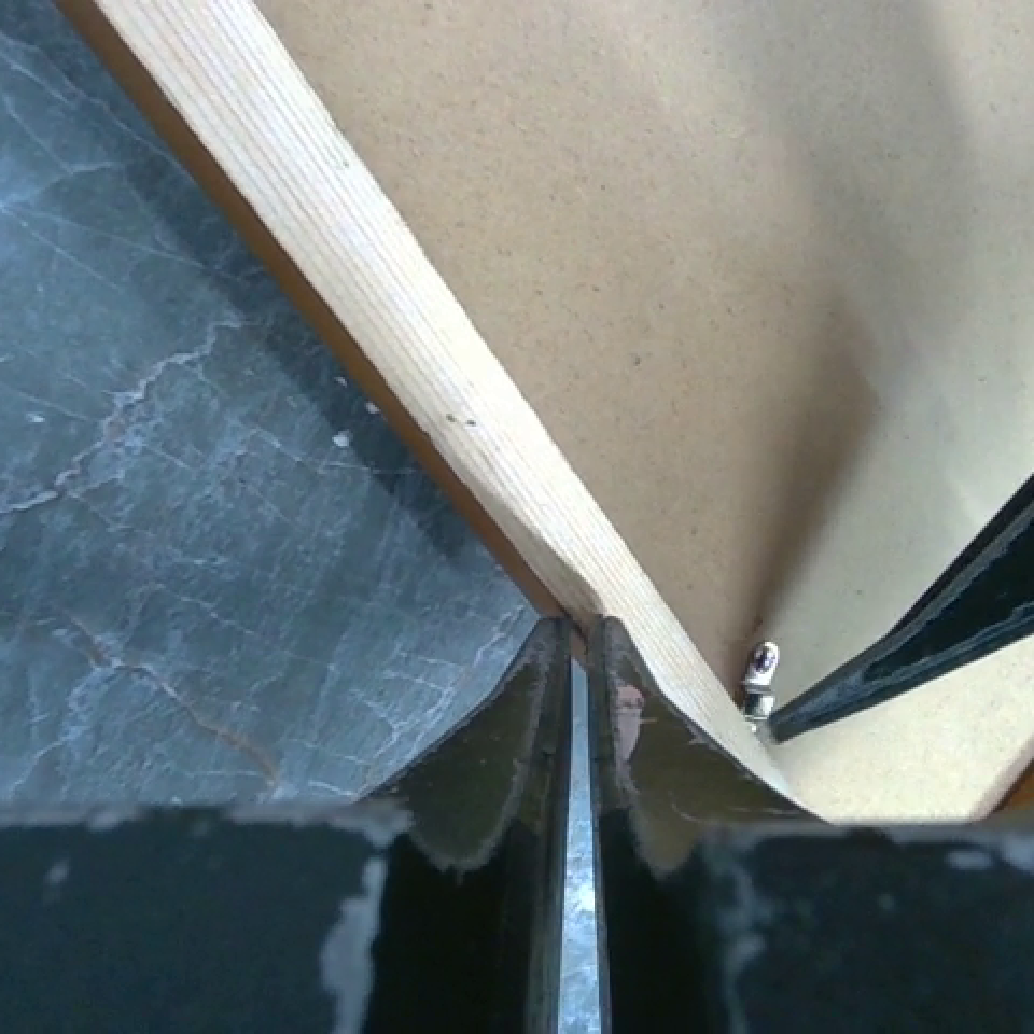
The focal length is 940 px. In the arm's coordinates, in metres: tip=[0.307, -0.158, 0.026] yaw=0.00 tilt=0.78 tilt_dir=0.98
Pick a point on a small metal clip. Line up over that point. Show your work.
Small metal clip: at (763, 675)
Where the gripper would land: (528, 604)
Error right in the image ≈ 0.046 m
Error up in the image ≈ -0.020 m
Image right, in the arm's axes = (cos(yaw), sin(yaw)) = (cos(0.00), sin(0.00)) = (1.000, 0.000)
Image up, in the arm's axes = (-sin(yaw), cos(yaw)) = (0.000, 1.000)
Move = error right × image right + error up × image up = 0.046 × (1.000, 0.000) + (-0.020) × (0.000, 1.000) = (0.046, -0.020) m
New position = tip + move = (0.307, -0.158) + (0.046, -0.020) = (0.353, -0.178) m
Length of the move = √(0.046² + (-0.020)²) = 0.050 m
Lined up before moving (within 0.02 m)? 0.050 ≥ 0.02, so no
